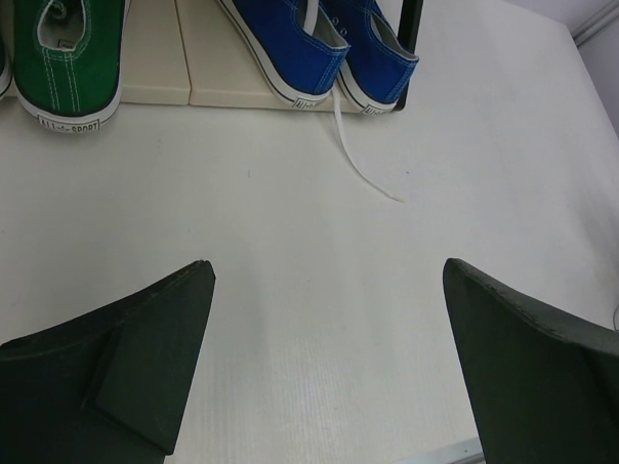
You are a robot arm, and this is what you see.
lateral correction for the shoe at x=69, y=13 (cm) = 18.7 left
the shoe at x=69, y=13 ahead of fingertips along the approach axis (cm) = 21.4
